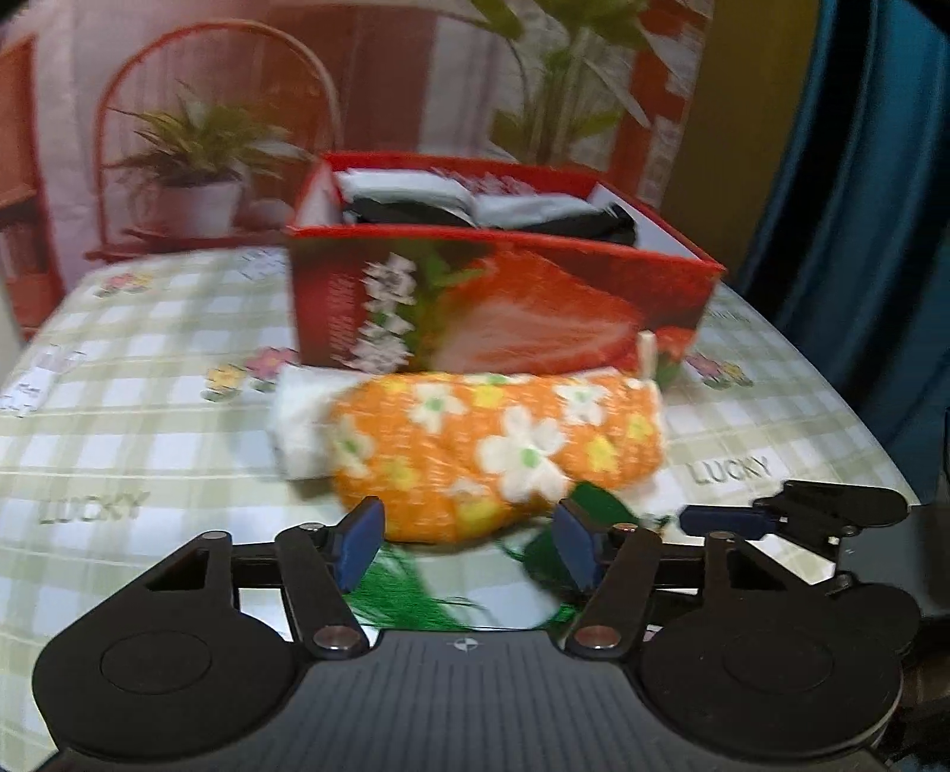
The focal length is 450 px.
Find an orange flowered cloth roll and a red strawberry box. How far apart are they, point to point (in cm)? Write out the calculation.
Orange flowered cloth roll: pixel (463, 456), depth ~ 23.4 cm
Red strawberry box: pixel (384, 299), depth ~ 25.5 cm
Offset across the image ~ 10.1 cm
Depth offset = 25.5 - 23.4 = 2.1 cm
Total distance = sqrt(offset across the image**2 + depth offset**2) = sqrt(10.1**2 + 2.1**2) = 10.3 cm
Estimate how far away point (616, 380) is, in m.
0.28
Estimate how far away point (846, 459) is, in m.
0.34
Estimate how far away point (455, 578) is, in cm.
22.4
